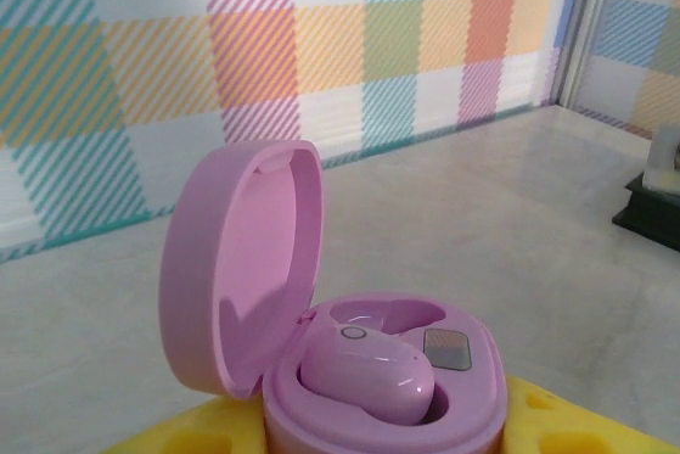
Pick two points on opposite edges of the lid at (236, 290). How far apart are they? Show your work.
Actual span ≈ 3.6 cm
Edges: (225, 393), (253, 142)
Apparent span = sqrt((253 - 225)^2 + (393 - 142)^2) = 253 px
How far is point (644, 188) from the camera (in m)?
0.47
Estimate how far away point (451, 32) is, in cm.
61.9
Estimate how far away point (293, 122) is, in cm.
53.0
